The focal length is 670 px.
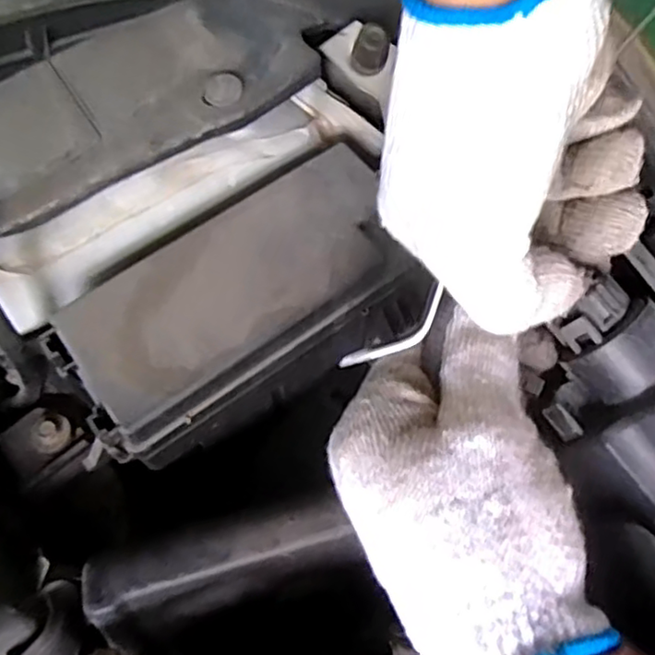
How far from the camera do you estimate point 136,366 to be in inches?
12.22

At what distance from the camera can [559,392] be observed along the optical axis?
0.26 m

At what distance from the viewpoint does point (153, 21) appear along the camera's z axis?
0.34 meters

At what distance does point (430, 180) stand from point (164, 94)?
17.9 cm

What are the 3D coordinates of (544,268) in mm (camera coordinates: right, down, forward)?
(74, -20, 226)

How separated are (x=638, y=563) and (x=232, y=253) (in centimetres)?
22.2

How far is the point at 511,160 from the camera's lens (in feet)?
0.68

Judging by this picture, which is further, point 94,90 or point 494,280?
point 94,90

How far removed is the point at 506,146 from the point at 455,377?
79 millimetres

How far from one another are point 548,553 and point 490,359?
67mm

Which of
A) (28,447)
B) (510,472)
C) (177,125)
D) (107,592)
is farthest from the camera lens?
(28,447)

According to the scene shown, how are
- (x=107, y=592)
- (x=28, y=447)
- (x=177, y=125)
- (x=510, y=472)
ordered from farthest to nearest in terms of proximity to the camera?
(x=28, y=447)
(x=177, y=125)
(x=107, y=592)
(x=510, y=472)

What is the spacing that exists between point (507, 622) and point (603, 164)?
14.9 cm

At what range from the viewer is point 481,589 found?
7.50 inches

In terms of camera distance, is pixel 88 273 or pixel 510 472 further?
pixel 88 273

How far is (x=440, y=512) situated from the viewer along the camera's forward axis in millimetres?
202

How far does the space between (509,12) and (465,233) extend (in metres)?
0.07

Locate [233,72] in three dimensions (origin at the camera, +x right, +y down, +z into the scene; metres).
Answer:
(-0.048, -0.131, 0.344)

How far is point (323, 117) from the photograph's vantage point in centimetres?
39.7

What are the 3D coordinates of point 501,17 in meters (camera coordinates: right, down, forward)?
(0.047, -0.083, 0.179)

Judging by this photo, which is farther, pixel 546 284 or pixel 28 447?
pixel 28 447

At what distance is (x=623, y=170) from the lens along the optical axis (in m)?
0.22

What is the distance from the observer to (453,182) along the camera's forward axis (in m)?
0.21
